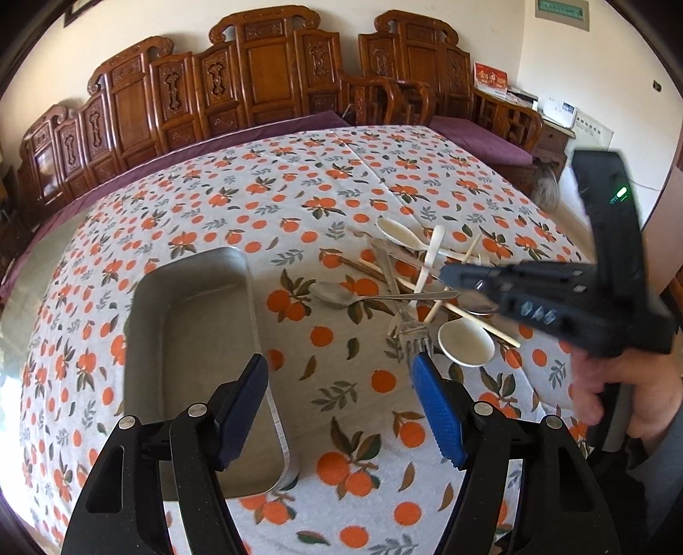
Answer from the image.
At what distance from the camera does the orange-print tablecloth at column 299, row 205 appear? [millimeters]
358 mm
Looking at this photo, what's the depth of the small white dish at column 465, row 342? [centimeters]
21.3 cm
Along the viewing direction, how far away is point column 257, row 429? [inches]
7.0 in
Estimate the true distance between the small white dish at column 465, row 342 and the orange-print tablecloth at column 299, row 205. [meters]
0.280 m
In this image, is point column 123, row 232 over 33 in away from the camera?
no
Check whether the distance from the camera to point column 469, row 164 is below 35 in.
yes
